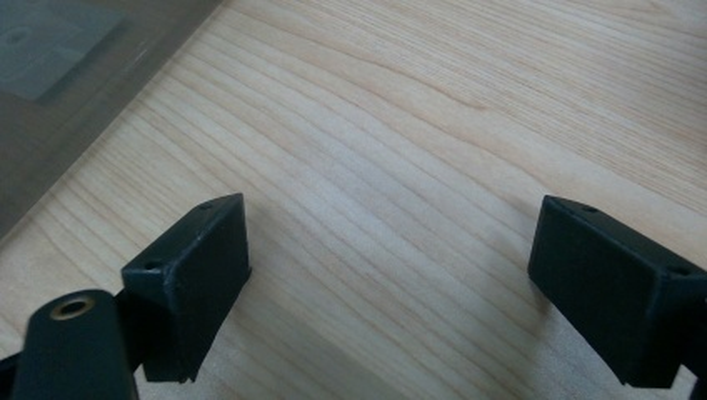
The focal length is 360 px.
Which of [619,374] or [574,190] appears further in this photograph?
[574,190]

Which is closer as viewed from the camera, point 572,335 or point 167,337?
point 167,337

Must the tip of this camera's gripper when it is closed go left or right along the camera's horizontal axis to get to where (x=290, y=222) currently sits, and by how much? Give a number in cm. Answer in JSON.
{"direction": "left", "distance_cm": 2.7}

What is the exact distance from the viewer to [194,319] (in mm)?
66

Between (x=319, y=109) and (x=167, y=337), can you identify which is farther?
(x=319, y=109)

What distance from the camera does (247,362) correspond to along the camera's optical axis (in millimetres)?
91

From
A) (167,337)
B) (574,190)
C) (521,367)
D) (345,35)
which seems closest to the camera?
(167,337)

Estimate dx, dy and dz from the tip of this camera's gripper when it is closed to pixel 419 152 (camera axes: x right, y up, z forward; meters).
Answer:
(0.013, 0.022, 0.008)

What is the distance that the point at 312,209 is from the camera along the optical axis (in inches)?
4.35

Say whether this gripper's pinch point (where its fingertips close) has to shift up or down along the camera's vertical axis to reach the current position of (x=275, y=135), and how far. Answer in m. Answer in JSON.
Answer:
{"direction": "up", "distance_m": 0.028}

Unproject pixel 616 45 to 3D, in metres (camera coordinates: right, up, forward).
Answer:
(0.105, 0.061, 0.144)

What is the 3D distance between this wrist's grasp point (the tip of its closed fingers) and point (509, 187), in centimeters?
4.2

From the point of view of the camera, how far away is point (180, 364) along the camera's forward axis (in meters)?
0.06

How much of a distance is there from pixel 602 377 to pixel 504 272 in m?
0.03

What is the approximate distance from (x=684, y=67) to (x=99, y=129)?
0.22 meters

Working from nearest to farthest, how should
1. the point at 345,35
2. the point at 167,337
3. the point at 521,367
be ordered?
1. the point at 167,337
2. the point at 521,367
3. the point at 345,35

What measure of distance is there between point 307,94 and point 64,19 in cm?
11.4

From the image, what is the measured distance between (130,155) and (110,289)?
0.148ft

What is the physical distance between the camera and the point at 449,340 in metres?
0.09

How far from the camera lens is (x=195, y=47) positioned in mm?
144

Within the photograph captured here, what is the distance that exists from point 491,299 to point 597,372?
0.03 metres

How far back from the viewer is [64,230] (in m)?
0.11

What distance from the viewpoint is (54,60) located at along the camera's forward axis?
0.14 m

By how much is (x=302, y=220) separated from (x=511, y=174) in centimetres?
6.8

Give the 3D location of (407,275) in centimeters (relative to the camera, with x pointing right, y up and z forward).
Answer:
(1.5, -2.1, 10.1)

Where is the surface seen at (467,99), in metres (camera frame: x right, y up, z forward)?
(0.041, 0.036, 0.131)

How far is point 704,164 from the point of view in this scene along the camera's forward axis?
11.7 centimetres
